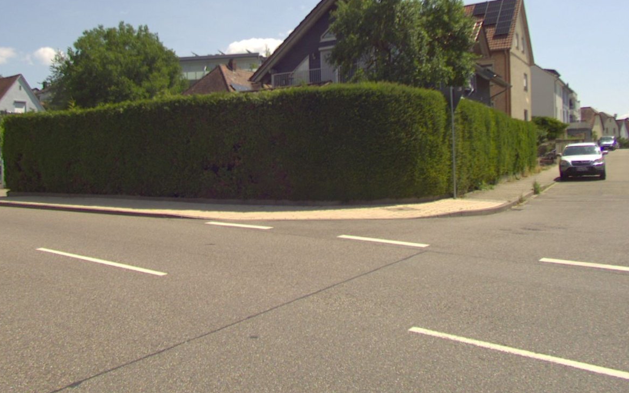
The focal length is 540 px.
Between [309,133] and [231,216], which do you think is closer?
[231,216]

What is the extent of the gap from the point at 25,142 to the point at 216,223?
997cm

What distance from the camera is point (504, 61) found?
44375 mm

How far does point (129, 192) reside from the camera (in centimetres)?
1443

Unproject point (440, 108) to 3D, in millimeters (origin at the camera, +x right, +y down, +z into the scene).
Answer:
(3452, -2389, 15271)

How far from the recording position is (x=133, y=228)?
9.94 metres

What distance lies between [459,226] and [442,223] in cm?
33

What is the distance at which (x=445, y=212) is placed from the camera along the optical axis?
41.9ft

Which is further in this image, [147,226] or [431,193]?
[431,193]

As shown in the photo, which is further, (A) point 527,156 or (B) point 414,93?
(A) point 527,156

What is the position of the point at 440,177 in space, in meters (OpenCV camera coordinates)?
(3.39, -0.55, 15.28)

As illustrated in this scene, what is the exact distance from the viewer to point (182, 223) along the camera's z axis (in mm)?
10554

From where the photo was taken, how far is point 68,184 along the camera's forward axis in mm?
15662

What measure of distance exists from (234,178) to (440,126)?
598 cm

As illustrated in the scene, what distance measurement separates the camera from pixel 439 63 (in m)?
21.0

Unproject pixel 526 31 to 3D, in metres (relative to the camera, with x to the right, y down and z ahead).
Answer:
(18.94, -14.52, 50.12)

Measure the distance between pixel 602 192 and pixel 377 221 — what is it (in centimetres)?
1105

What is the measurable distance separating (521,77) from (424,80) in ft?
115

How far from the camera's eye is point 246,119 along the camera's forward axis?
13.0 m

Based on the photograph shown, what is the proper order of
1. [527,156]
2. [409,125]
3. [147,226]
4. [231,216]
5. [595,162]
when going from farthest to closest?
[527,156]
[595,162]
[409,125]
[231,216]
[147,226]

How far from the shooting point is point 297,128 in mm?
13001

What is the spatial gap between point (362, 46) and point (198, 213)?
9409 mm

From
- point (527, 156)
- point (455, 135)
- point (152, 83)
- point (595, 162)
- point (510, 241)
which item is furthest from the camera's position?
point (152, 83)
